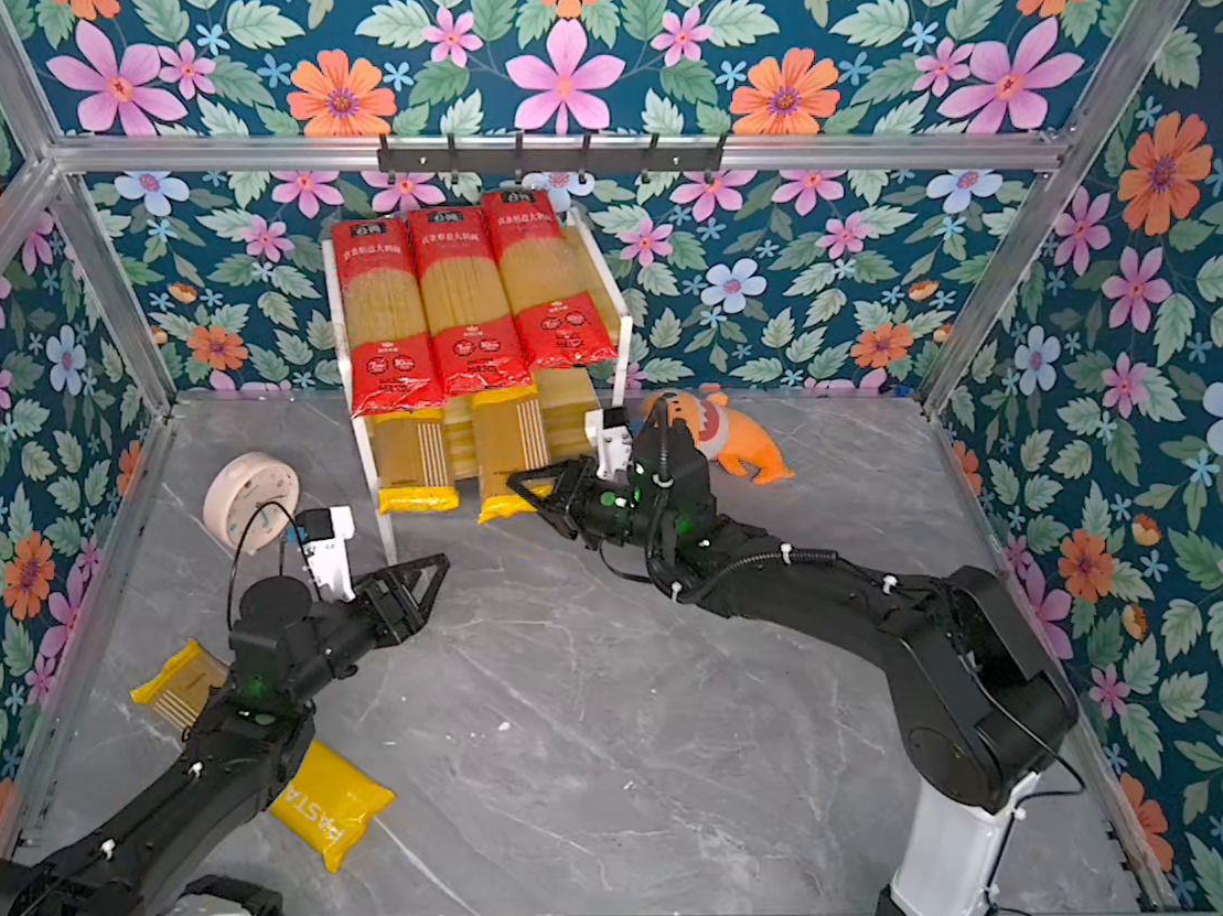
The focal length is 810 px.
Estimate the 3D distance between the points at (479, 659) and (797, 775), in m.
0.374
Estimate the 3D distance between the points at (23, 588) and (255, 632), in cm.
49.0
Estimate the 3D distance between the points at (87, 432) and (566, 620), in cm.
68.9
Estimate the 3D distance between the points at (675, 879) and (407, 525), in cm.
53.2
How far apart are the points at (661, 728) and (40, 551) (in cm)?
77.1
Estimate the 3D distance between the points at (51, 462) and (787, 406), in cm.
102.2
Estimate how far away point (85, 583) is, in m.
1.081
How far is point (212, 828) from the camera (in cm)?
56.5
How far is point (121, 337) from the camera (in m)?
1.157
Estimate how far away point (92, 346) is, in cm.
109.2
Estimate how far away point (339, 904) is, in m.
0.800
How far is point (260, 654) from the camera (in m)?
0.633
